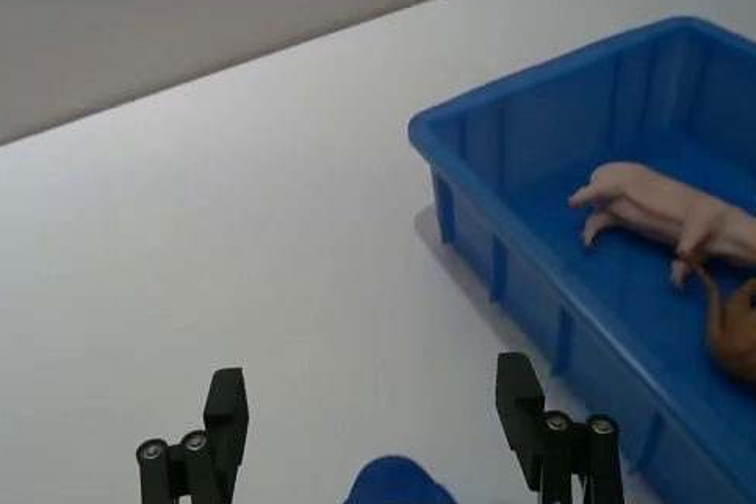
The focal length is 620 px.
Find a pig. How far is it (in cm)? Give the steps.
Pixel: (633, 198)
Opposite edges: (671, 280), (695, 190)
Apparent size = sqrt((695 - 671)^2 + (280 - 190)^2) = 93 px
Real size: about 4.3 cm
Distance = focal length * real size / apparent size = 620 * 4.3 / 93 = 28.7 cm
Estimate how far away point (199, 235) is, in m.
0.35
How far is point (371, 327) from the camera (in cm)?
29.5
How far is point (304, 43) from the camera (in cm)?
51.7
